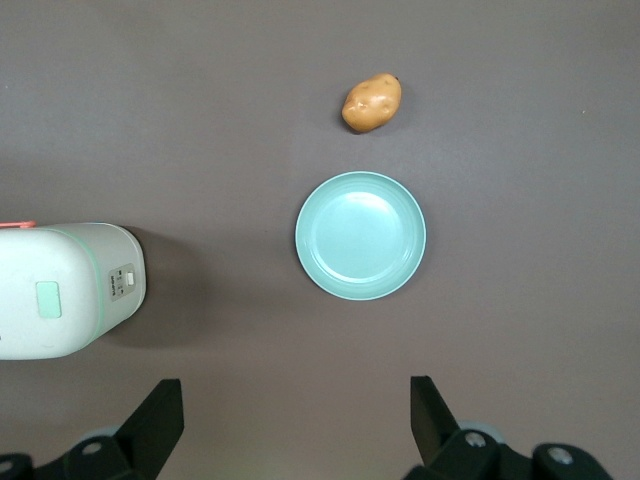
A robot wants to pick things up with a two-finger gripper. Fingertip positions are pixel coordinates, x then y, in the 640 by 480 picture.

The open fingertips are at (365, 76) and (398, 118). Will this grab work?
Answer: Yes

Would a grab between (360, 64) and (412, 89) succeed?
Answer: No

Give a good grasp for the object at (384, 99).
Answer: [[360, 78], [383, 133]]

